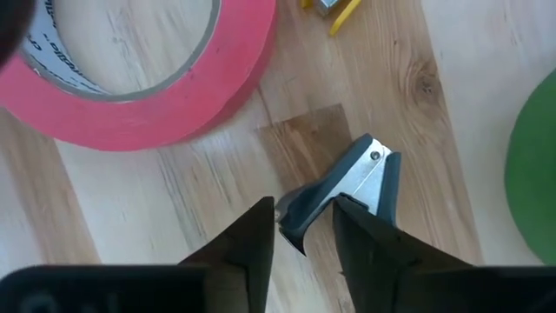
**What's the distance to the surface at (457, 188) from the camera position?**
12.6 cm

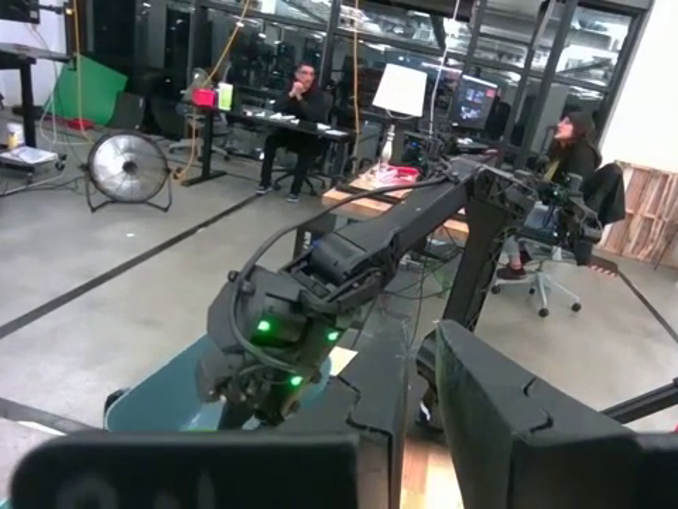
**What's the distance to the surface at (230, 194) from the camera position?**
429.4 cm

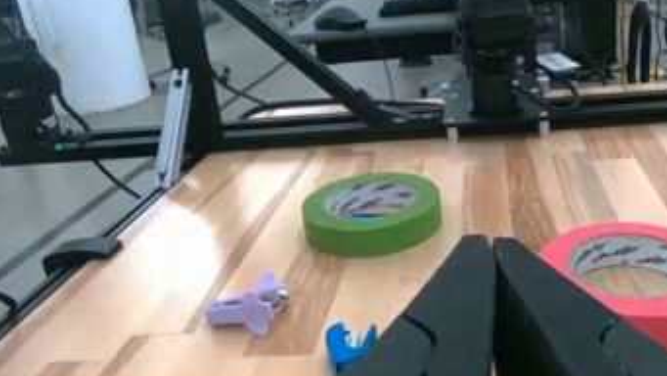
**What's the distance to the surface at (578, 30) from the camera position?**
111.2 cm

